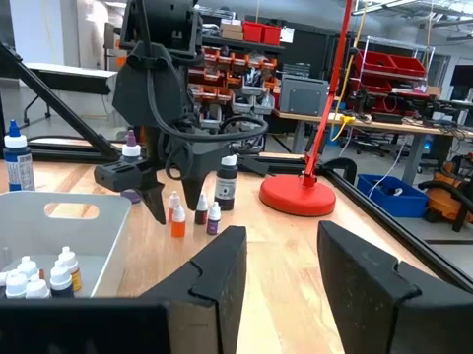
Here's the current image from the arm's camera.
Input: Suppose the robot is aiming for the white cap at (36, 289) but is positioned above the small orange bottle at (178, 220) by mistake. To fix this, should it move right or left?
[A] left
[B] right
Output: A
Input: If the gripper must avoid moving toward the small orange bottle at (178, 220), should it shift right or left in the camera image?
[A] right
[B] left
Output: A
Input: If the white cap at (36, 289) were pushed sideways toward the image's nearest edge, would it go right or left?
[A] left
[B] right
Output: A
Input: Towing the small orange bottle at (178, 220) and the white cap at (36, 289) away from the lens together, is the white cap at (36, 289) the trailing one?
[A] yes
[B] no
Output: A
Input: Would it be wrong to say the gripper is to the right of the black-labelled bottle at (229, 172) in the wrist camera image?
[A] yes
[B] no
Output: B
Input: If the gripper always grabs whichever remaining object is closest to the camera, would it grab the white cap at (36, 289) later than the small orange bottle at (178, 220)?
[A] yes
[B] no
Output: B
